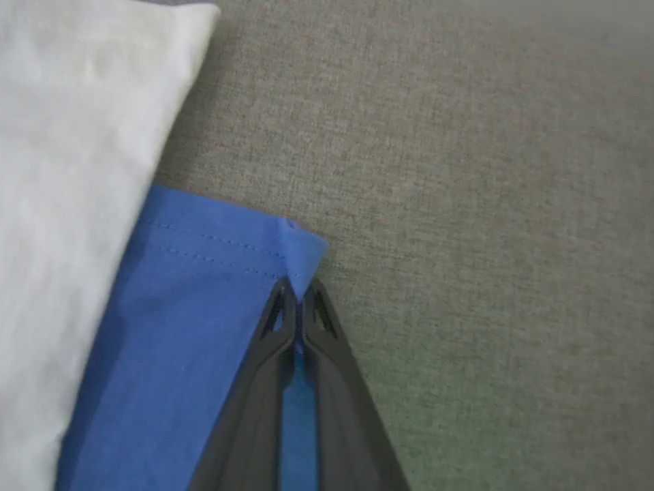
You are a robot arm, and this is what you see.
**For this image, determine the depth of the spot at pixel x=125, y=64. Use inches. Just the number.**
3.9

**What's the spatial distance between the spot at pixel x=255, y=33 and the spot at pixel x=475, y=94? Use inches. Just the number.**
3.4

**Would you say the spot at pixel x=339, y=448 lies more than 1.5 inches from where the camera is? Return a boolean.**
true

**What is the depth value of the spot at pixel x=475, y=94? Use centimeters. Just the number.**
13.0

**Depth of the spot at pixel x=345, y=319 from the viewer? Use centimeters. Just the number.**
10.3

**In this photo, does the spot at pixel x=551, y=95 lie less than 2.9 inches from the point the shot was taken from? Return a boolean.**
false

